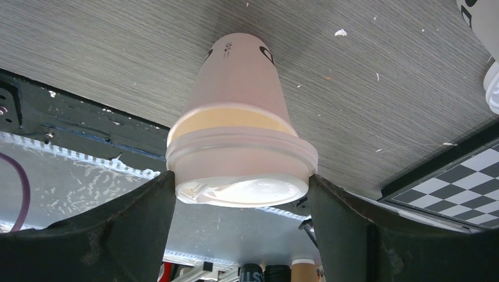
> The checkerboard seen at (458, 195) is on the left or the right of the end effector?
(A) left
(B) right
(B) right
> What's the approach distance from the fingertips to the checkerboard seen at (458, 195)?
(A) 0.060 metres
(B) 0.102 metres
(B) 0.102 metres
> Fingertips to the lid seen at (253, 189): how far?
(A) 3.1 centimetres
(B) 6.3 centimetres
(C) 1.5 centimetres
(C) 1.5 centimetres
